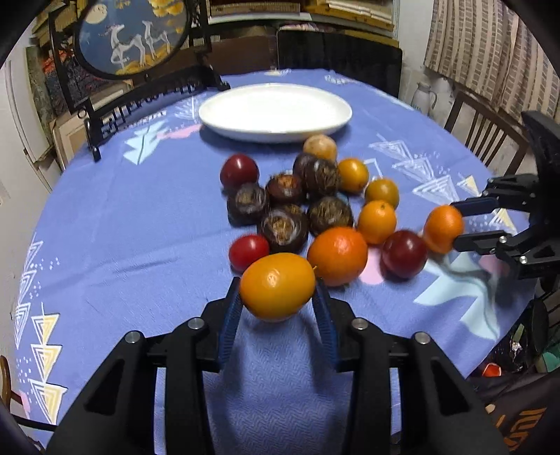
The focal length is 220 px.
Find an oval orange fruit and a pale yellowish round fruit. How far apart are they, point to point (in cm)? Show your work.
Oval orange fruit: pixel (337, 254), depth ~ 13.1 cm
Pale yellowish round fruit: pixel (277, 285), depth ~ 9.6 cm
Gap across the image ~ 3.9 cm
Depth gap = 13.1 - 9.6 = 3.5 cm
Straight-line distance = sqrt(gap across the image**2 + depth gap**2) = sqrt(3.9**2 + 3.5**2) = 5.2 cm
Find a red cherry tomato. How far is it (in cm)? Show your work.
Location: (251, 247)
Edges: (230, 261), (265, 238)
Span in pixels = sqrt((265 - 230)**2 + (261 - 238)**2) = 42 px
Physical span ~ 3.1 cm
Distance from the camera = focal length * physical span / span in pixels = 220 * 3.1 / 42 = 16.2 cm
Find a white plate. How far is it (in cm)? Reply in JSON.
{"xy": [263, 112], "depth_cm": 34.9}
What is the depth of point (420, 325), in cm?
12.7
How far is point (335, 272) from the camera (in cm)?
13.3
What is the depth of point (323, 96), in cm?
36.3
